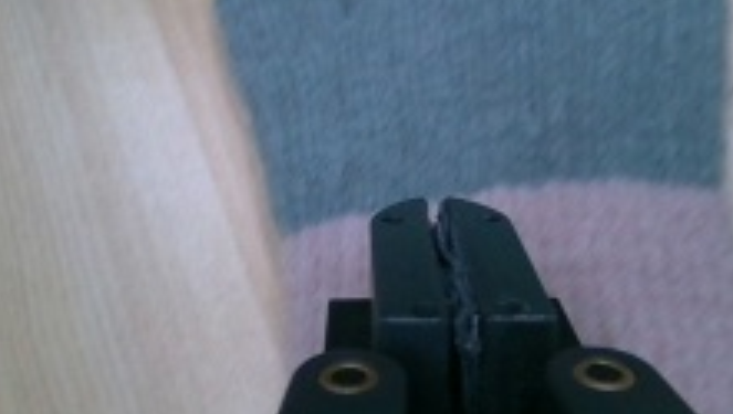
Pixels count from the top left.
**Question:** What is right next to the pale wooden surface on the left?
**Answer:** The blue and pink fabric

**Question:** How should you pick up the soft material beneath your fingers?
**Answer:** Open the fingers, pinch a fold of the material gently, and lift slowly so it doesn't snag.

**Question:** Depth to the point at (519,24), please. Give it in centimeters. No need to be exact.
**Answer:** About 15 centimeters.

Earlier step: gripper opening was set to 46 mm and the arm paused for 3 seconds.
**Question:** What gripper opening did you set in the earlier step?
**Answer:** 46 mm

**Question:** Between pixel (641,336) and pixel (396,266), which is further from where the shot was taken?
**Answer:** Pixel (641,336).

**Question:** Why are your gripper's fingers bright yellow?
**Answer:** They aren't yellow; the gripper's fingers are black.

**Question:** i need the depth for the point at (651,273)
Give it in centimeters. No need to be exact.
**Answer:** About 14 centimeters.

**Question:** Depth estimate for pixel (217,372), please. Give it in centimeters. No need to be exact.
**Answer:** About 15 centimeters.

